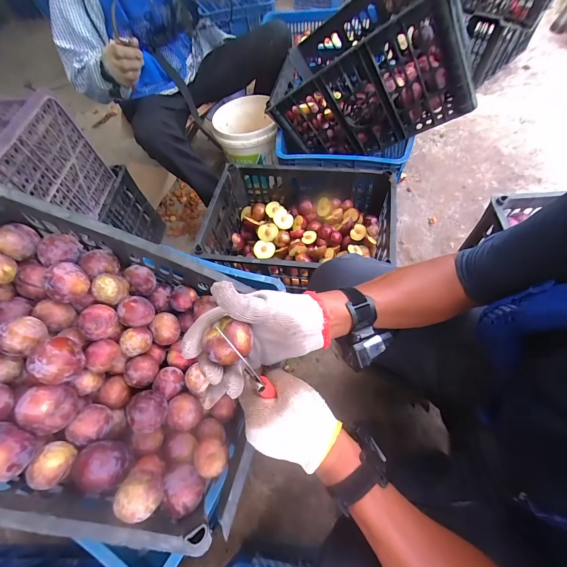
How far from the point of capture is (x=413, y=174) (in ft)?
3.63

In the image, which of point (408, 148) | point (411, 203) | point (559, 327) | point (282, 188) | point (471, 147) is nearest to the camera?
point (559, 327)

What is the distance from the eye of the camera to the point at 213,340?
286 millimetres

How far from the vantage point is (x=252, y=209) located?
933 mm

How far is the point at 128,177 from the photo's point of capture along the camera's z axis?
0.93 m

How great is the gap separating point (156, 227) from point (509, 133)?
146.9 centimetres

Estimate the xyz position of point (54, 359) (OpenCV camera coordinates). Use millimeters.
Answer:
(-295, 97, 367)

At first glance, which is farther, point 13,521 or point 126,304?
point 126,304

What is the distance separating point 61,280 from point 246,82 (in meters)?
1.11

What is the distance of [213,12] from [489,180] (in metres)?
1.52

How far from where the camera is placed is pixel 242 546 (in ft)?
1.93

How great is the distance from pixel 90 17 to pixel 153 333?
0.95 m

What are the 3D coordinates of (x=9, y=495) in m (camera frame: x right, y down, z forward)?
(-0.315, 0.243, 0.326)

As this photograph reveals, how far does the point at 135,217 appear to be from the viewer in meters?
0.96

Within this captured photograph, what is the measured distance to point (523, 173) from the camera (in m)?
1.05

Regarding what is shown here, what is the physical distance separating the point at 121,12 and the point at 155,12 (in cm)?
9.5

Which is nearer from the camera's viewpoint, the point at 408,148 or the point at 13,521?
the point at 13,521

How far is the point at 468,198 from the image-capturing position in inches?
40.56

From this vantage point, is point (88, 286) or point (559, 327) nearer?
point (559, 327)

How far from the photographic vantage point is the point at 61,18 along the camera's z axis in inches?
30.26

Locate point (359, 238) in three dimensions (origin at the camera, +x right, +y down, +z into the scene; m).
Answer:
(0.217, -0.130, 0.817)

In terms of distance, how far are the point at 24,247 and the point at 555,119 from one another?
1.84 m

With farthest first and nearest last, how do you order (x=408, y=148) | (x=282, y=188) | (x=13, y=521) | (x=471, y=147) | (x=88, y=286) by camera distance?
(x=471, y=147) > (x=282, y=188) > (x=408, y=148) > (x=88, y=286) > (x=13, y=521)
